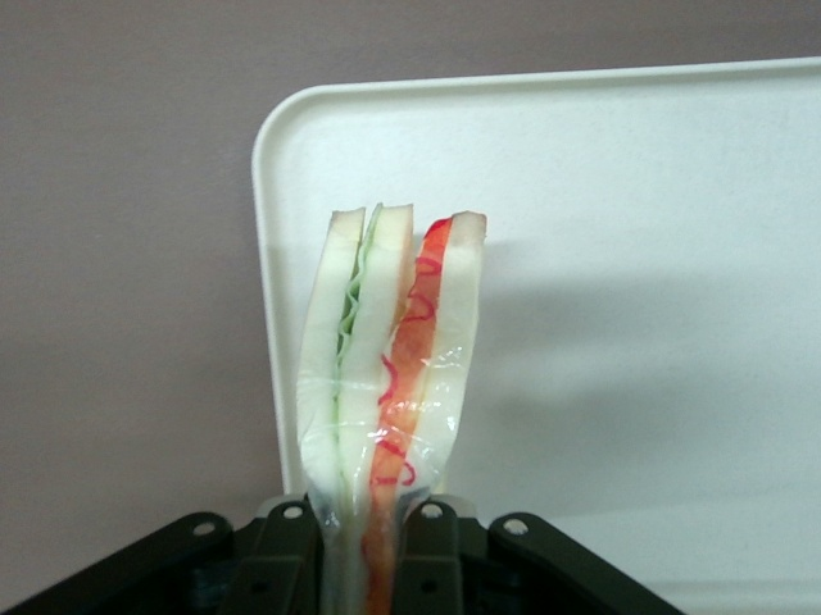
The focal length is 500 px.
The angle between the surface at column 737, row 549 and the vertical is 88°.
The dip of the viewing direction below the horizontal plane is 80°.
